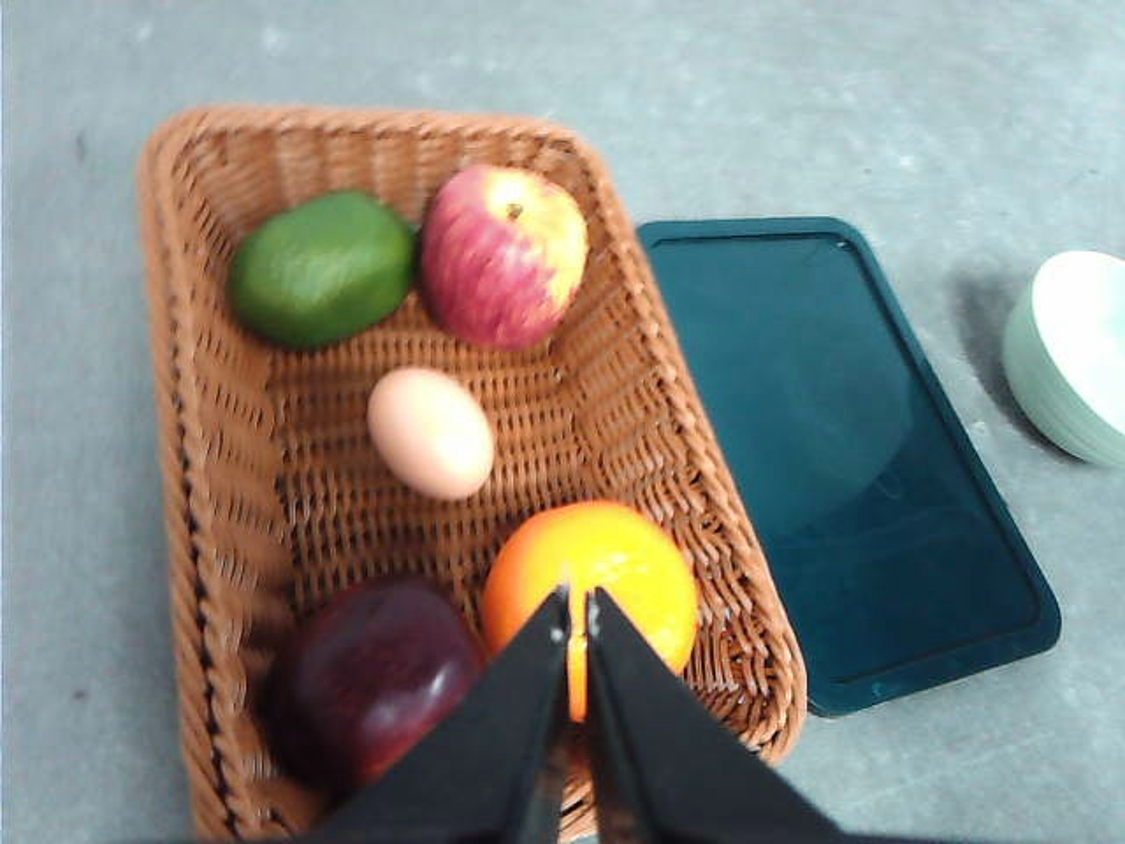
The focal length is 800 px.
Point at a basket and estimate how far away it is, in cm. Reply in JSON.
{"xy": [287, 510], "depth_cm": 31.4}
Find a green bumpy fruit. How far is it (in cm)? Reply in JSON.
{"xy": [326, 268], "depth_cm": 31.2}
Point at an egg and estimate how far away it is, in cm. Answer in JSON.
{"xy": [431, 435], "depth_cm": 30.1}
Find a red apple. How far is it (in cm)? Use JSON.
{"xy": [505, 229], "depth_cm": 32.2}
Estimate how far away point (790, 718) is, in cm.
27.8
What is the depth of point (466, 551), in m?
0.33
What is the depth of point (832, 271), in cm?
48.6
